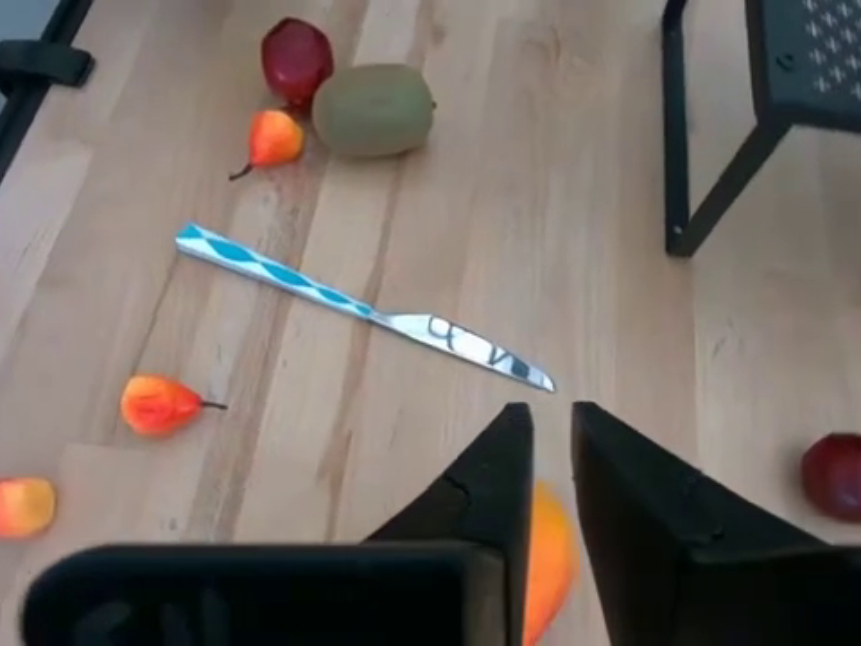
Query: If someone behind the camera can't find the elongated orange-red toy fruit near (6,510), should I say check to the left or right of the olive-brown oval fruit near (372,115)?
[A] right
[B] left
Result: B
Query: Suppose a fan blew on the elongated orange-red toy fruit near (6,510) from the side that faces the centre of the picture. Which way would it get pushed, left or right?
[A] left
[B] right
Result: A
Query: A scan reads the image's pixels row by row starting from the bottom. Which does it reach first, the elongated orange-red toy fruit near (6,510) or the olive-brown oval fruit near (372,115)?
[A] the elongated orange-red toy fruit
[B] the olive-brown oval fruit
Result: A
